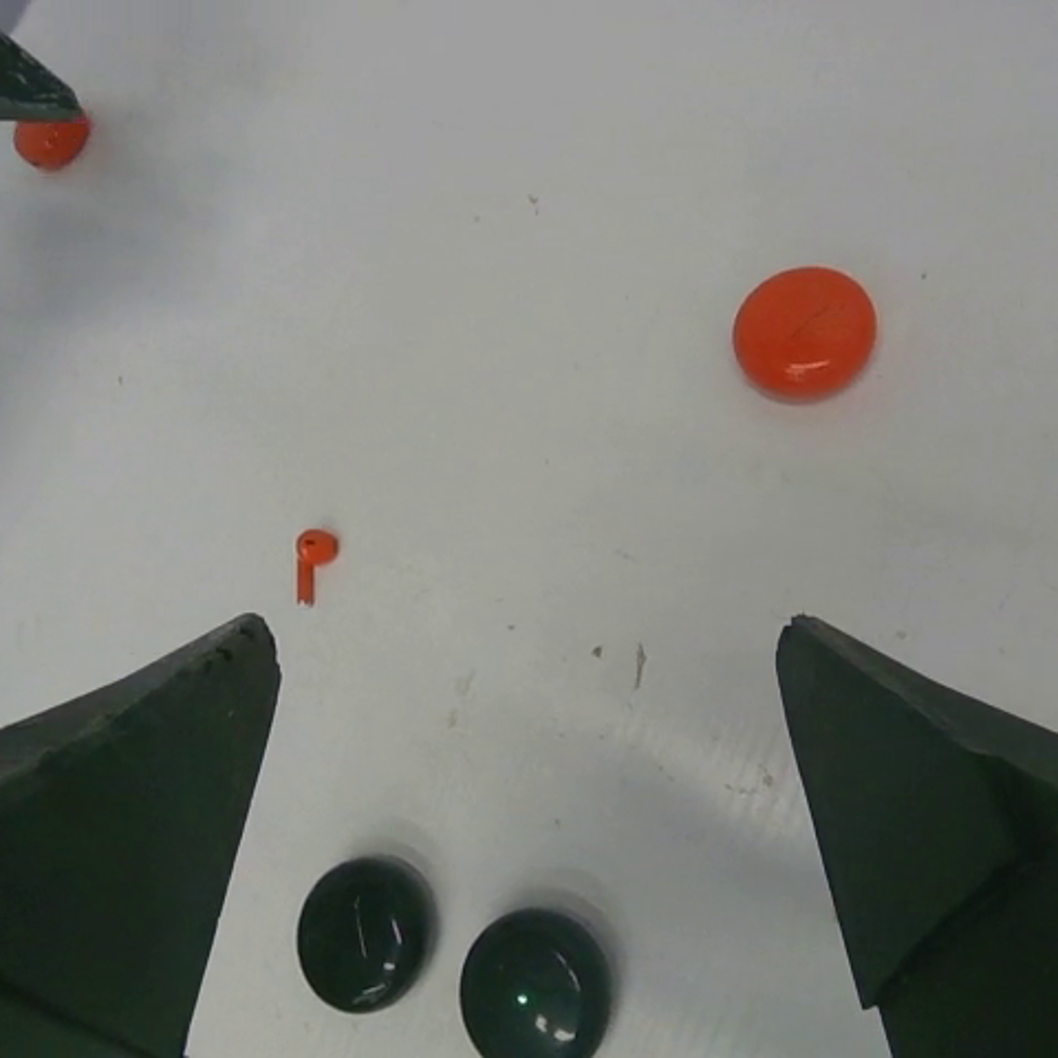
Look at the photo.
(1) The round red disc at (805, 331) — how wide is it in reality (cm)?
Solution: approx. 4.8 cm
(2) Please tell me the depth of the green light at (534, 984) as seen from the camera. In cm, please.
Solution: approx. 25.9 cm
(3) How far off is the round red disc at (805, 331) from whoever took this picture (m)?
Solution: approx. 0.297 m
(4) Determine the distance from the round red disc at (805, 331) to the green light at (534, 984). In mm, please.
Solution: approx. 231 mm
